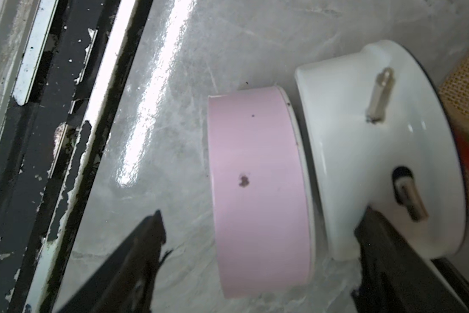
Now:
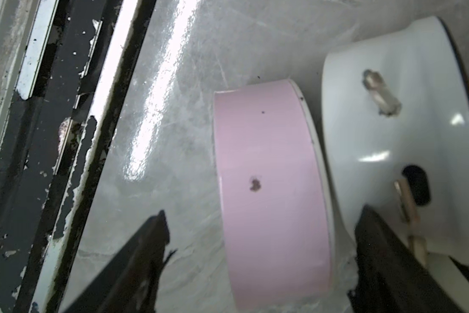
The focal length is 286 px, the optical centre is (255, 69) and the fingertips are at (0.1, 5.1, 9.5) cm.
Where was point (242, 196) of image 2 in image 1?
[233, 191]
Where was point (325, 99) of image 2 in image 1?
[307, 104]
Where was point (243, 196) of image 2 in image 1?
[233, 191]
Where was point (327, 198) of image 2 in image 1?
[308, 195]
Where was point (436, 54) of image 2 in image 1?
[407, 71]
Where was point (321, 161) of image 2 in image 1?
[304, 161]
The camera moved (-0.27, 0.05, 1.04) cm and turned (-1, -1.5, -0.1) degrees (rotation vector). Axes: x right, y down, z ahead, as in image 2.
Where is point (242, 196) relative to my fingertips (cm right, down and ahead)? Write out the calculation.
Match in image 1: (233, 191)
Lens distortion: small
Corrected for the turn = (233, 191) rotated by (1, 1.5, 0.1) degrees = (240, 185)
Parallax in y = 185 − 196 = -11 px
Pixels from centre = 185 − 69 = 116 px
Depth = (focal length × move down − pixels from centre × move ahead) / parallax = (286 × 0.05 − 116 × 1.04) / (-11) = (14.3 − 120.64) / (-11) = -106.34 / (-11) = 9.7 cm
Right of the camera ≈ -0.4 cm
Down from the camera ≈ 4.0 cm
Offset = (right, down, depth) − fingertips = (-0.4, 4.0, 9.7) − (0.1, 5.1, 9.5) = (-0.5, -1.1, 0.2) cm
If I closed now, would that point be between the fingertips? maybe
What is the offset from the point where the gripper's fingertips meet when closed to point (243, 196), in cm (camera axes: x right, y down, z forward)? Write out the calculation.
Match in image 1: (233, 191)
Lens distortion: small
Corrected for the turn = (233, 191) rotated by (1, 1.5, 0.1) degrees = (240, 185)
Parallax in y = 185 − 196 = -11 px
Pixels from centre = 185 − 69 = 116 px
Depth = (focal length × move down − pixels from centre × move ahead) / parallax = (286 × 0.05 − 116 × 1.04) / (-11) = (14.3 − 120.64) / (-11) = -106.34 / (-11) = 9.7 cm
Right of the camera ≈ -0.4 cm
Down from the camera ≈ 4.0 cm
Offset = (right, down, depth) − fingertips = (-0.4, 4.0, 9.7) − (0.1, 5.1, 9.5) = (-0.5, -1.1, 0.2) cm
If I closed now, would that point be between the fingertips? maybe
